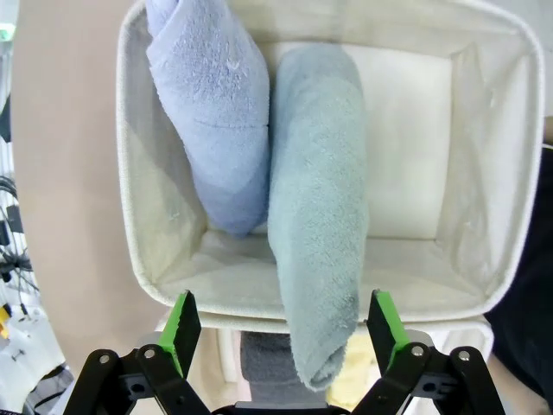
### depth from camera for the surface at (441, 79)
A rough figure will do.
265 mm

### Work out how far the surface at (29, 333) is from the camera's viewpoint. A rough figure will do.
537 mm

### What's the depth of the surface at (165, 79) in this frame? A rough figure will do.
145 mm

### Let me know the depth of the surface at (446, 105). A rough figure will do.
272 mm

